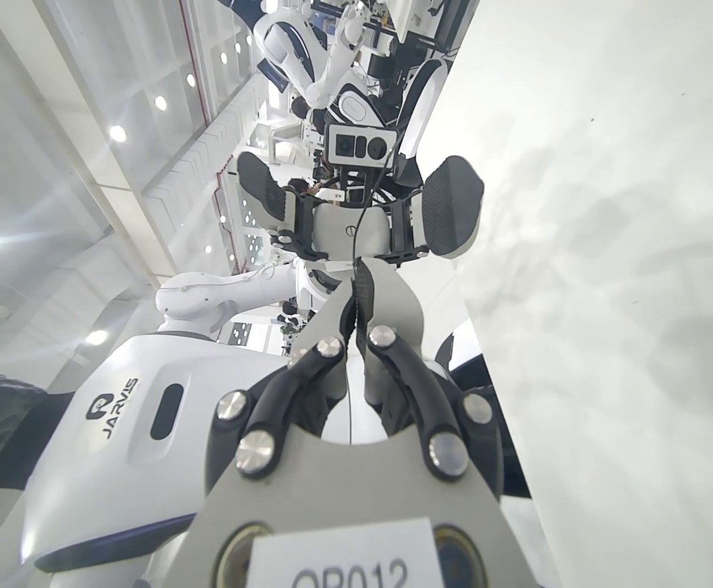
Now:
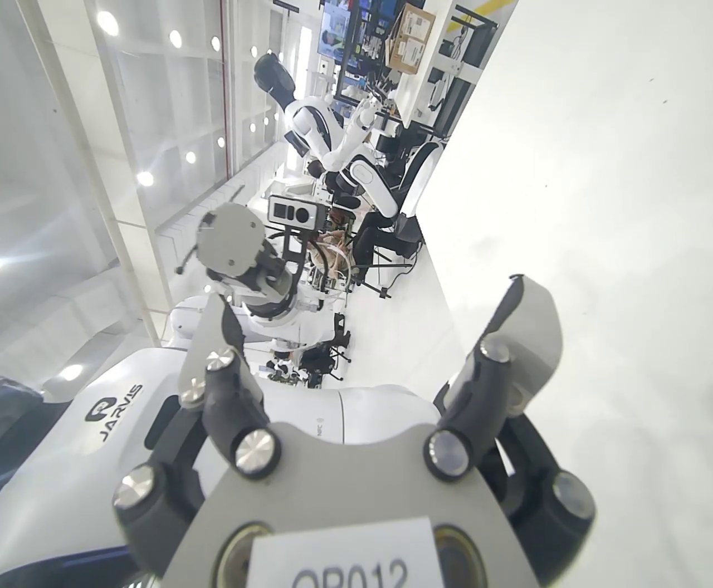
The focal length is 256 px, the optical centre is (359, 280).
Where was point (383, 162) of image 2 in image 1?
[377, 91]
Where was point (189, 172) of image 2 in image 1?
[162, 121]
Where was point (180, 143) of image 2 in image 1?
[146, 86]
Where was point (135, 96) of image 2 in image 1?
[81, 30]
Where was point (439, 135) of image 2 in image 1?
[442, 49]
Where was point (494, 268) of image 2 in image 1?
[510, 234]
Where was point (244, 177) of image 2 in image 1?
[224, 122]
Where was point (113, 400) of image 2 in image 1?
[111, 396]
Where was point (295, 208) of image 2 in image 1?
moved
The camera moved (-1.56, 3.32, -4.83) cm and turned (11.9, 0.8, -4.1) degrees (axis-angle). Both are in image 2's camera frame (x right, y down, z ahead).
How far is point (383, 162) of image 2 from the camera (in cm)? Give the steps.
Same point in image 1: (377, 91)
Lens distortion: small
Corrected for the turn = (377, 91) rotated by (-11.9, -0.8, 4.1) degrees = (382, 165)
Parallax in y = 165 - 162 = 3 px, too small to triangulate
Estimated depth ~ 270.7 cm
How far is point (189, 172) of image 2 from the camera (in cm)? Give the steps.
Same point in image 1: (162, 121)
Lens distortion: small
Corrected for the turn = (162, 121) rotated by (-11.9, -0.8, 4.1) degrees = (186, 174)
Parallax in x = 186 - 189 = -3 px, too small to triangulate
Estimated depth ~ 446.5 cm
